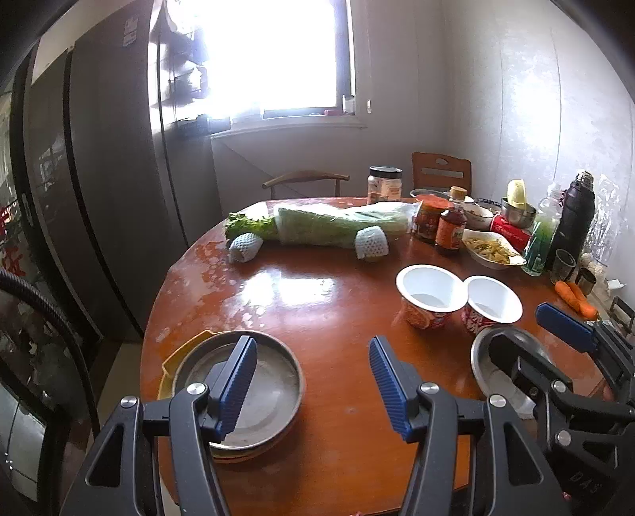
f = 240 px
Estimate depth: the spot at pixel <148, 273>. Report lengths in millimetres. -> Close to 907 millimetres.
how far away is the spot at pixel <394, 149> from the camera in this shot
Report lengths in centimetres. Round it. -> Close to 132 centimetres.
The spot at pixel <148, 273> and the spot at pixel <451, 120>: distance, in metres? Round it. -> Around 1.96 metres, point to point.
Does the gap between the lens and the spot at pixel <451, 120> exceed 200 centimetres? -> Nope
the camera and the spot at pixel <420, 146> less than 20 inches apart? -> Nope
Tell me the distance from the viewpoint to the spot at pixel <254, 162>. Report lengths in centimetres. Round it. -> Roughly 129 centimetres from the viewpoint.
